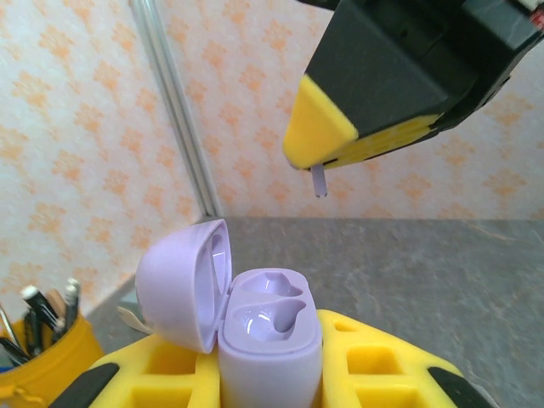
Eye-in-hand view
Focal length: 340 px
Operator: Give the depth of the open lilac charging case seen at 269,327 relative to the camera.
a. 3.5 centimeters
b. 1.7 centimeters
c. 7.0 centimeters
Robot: c.
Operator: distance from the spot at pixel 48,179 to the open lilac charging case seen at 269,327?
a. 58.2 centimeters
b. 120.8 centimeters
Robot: a.
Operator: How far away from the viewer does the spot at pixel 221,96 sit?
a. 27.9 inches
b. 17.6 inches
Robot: a.
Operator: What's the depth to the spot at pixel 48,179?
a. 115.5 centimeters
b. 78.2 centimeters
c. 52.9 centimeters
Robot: c.
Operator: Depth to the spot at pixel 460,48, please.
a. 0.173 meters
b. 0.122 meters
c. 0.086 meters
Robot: b.
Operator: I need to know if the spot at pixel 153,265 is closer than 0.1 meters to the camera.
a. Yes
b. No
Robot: a.
